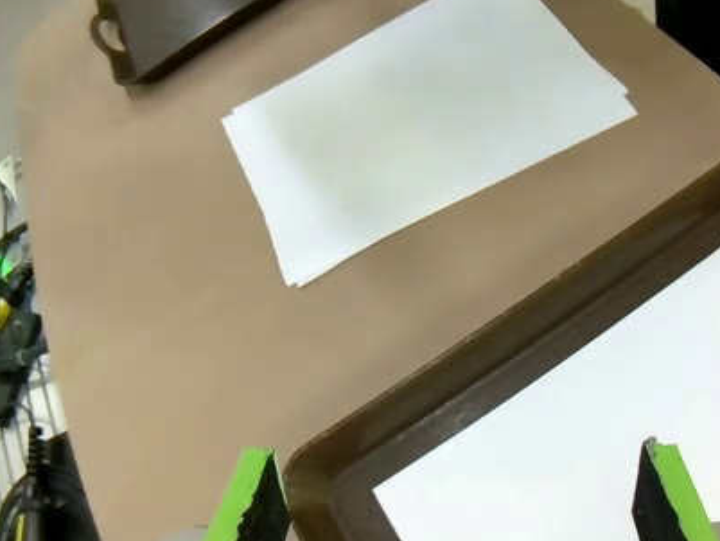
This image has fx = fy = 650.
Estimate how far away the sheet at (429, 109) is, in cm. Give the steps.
True span: about 29.6 cm
Edge pixels: (257, 197), (571, 37)
Apparent span = sqrt((571 - 257)^2 + (197 - 37)^2) = 352 px
Depth = focal length * true span / apparent span = 650 * 29.6 / 352 = 54.7 cm
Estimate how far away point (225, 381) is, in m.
0.45
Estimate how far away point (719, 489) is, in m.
0.34
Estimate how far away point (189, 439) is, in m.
0.43
